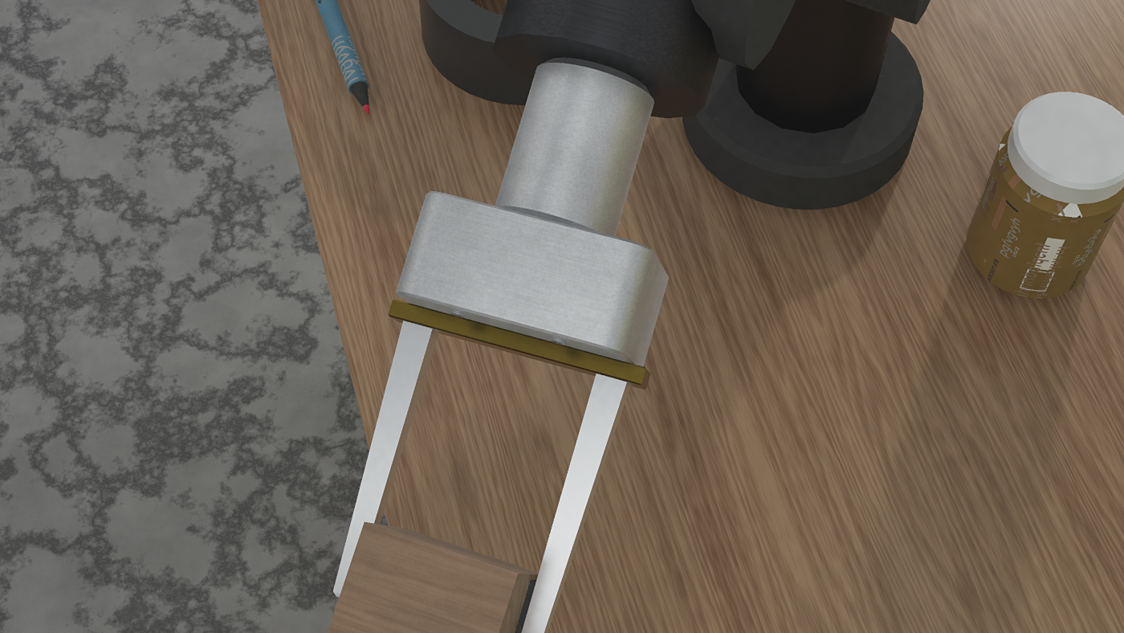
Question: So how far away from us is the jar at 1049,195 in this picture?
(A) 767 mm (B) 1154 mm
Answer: (A) 767 mm

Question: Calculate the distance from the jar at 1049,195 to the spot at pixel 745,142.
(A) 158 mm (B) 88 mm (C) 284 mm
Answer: (A) 158 mm

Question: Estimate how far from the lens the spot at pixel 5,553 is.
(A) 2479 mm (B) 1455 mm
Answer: (B) 1455 mm

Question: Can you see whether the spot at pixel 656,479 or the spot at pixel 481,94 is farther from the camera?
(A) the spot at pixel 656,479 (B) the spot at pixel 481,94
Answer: (B) the spot at pixel 481,94

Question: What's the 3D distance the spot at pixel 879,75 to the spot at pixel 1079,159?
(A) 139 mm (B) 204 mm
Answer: (A) 139 mm

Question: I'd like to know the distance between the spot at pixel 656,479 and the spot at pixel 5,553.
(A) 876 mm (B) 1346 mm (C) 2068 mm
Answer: (A) 876 mm

